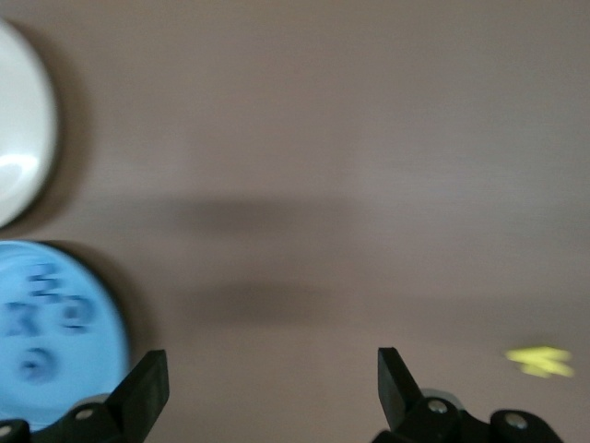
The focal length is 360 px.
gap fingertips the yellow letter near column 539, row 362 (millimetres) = 235
